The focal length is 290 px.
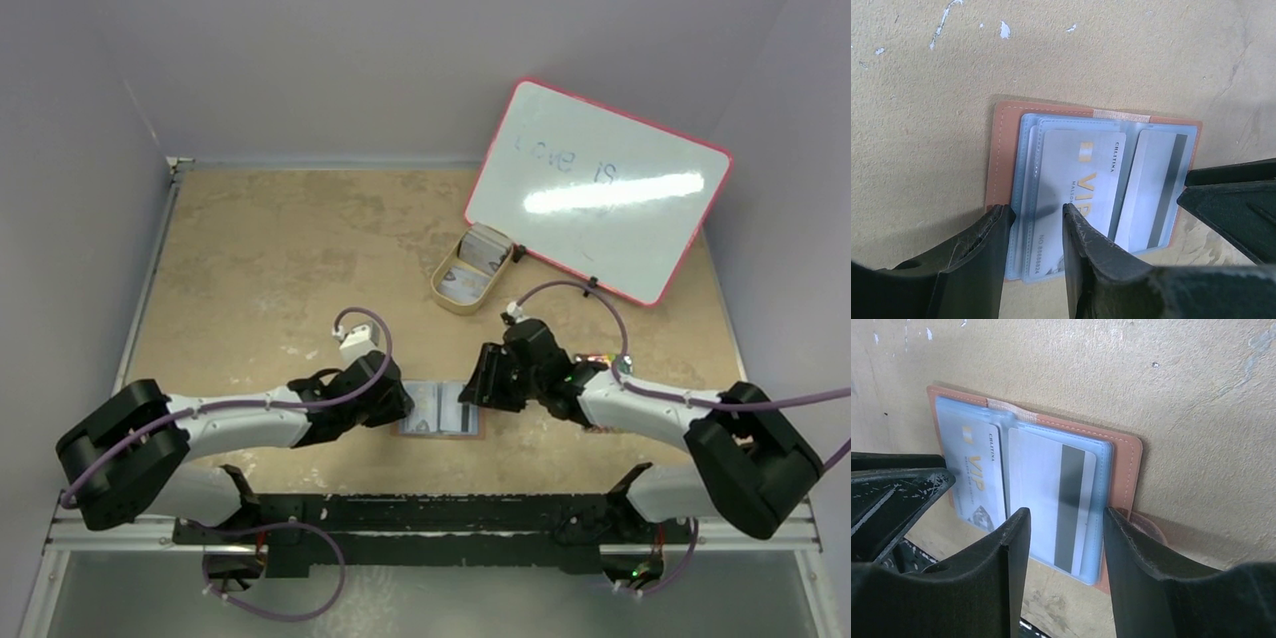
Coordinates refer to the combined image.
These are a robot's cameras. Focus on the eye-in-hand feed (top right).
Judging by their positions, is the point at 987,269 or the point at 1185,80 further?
the point at 1185,80

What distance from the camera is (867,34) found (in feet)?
0.344

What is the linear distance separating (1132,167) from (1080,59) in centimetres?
7.3

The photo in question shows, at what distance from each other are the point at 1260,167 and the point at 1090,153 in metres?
0.122

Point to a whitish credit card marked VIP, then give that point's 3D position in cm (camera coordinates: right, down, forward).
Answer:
(1082, 179), at (1.1, 1.1, 16.1)

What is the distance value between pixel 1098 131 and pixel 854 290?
136 millimetres

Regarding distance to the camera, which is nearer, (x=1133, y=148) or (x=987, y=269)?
(x=987, y=269)

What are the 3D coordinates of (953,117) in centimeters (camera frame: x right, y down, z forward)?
(-5.1, -1.9, 12.9)

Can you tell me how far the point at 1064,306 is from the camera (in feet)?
0.651

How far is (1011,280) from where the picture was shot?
0.165 metres

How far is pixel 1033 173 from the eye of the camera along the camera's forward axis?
0.475 feet

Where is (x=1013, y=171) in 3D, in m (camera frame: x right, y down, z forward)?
(-0.026, 0.006, 0.148)

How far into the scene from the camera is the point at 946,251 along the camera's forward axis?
0.265 feet

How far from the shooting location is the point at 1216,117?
0.231m

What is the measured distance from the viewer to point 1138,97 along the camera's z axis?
183mm

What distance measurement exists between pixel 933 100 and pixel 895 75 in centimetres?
1.7

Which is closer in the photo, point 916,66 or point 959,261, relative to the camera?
point 959,261

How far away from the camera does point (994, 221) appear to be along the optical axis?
0.112 m
